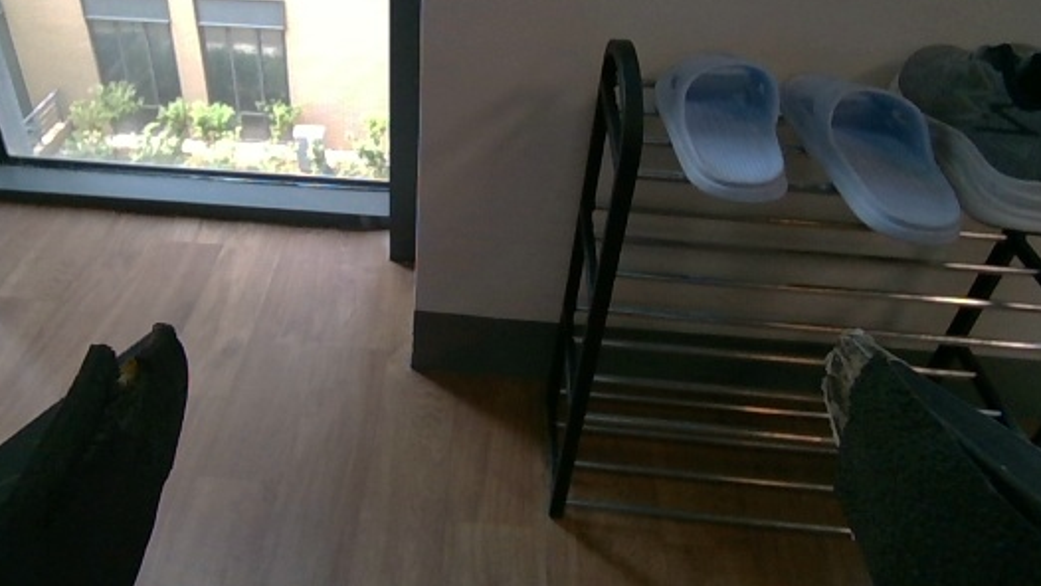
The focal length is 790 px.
Can you estimate how wide the white slipper at 717,97 actually is, in inches? Just the number. 3.6
